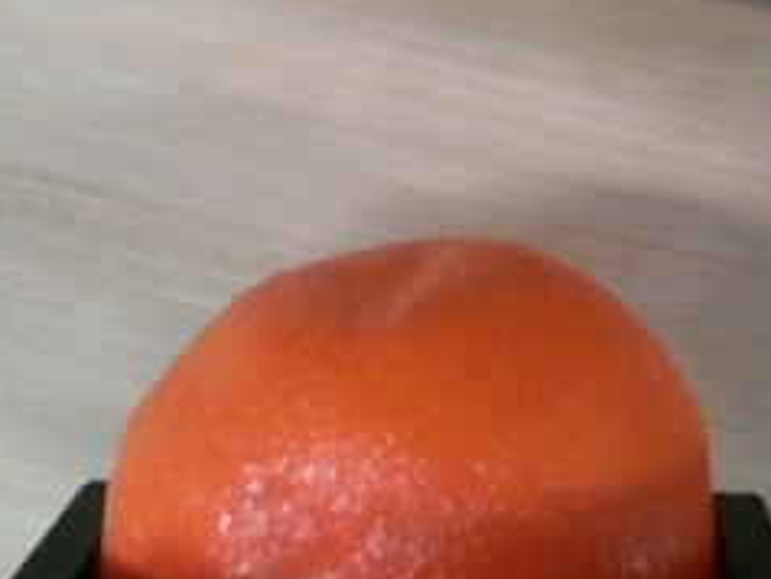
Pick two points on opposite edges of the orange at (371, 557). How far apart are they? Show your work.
Actual size ≈ 6.5 cm
Endpoints: (102, 557), (714, 557)
Apparent size = 714 - 102 = 612 px
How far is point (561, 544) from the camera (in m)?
0.12
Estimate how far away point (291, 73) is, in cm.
20.4
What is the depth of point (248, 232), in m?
0.21
